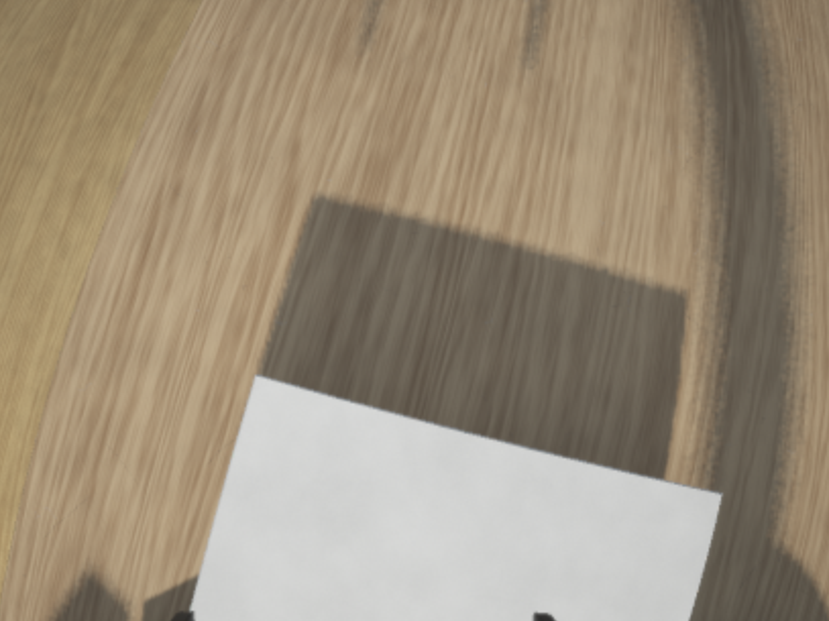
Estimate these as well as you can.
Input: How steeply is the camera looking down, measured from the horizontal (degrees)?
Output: 77
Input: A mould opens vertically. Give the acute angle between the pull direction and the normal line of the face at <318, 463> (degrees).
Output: 0
